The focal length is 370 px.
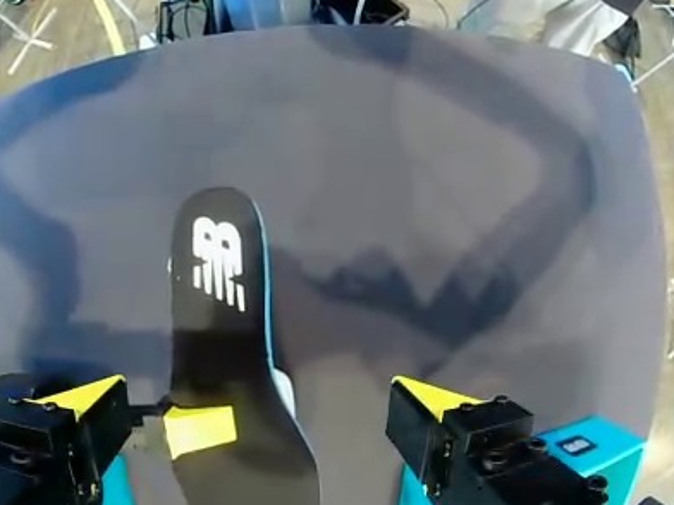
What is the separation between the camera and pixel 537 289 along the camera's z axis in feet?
1.566

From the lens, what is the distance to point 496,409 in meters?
0.078

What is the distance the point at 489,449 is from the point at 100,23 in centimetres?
200.2

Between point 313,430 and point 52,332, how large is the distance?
0.414m

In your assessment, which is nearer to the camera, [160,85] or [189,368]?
[189,368]

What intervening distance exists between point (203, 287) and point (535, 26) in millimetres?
1111

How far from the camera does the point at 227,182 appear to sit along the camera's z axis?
0.454 m

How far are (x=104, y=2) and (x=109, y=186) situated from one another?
1.638m

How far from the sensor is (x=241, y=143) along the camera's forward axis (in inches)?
18.09

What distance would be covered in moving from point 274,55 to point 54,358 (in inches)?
22.57

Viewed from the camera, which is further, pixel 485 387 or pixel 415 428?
pixel 485 387

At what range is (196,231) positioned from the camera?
0.617 feet

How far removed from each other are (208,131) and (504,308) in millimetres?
478

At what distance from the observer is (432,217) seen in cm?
47.1

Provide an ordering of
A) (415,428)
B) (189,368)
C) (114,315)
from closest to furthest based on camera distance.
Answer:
1. (415,428)
2. (189,368)
3. (114,315)

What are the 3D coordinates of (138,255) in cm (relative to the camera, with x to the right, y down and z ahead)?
(-26.5, 0.4, 43.7)

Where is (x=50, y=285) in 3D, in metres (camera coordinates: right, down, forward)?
(-0.425, 0.054, 0.421)

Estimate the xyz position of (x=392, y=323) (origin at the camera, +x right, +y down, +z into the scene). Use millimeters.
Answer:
(73, 90, 457)

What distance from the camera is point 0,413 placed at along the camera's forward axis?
0.052 m

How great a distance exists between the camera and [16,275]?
415 millimetres

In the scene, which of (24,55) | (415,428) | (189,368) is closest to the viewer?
(415,428)

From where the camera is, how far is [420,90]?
0.485m
